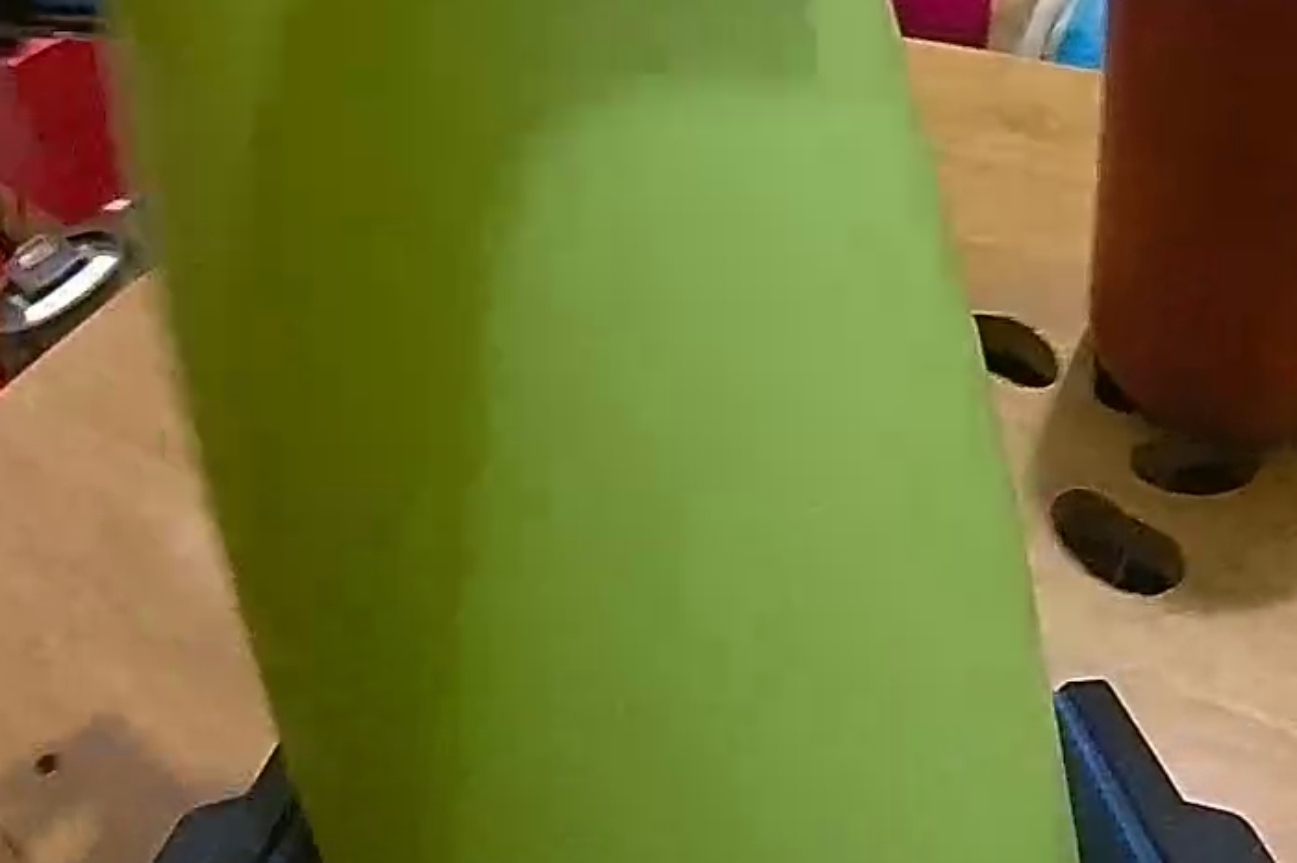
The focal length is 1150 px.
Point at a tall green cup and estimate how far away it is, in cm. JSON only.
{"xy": [619, 517], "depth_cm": 7.1}
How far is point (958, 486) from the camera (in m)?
0.08
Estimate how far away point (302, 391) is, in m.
0.07
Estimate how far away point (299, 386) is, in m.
0.07
